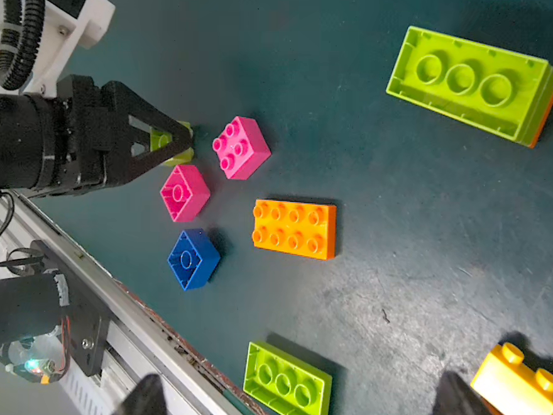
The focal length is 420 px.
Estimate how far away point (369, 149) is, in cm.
26.2
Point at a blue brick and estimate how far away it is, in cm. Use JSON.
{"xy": [193, 259], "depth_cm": 33.0}
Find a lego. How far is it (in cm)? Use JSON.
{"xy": [494, 89], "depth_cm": 18.6}
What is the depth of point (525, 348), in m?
0.20
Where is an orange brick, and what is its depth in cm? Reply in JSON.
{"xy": [293, 227], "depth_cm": 28.1}
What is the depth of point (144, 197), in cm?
41.1
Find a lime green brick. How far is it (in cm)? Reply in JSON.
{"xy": [159, 139], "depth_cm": 33.3}
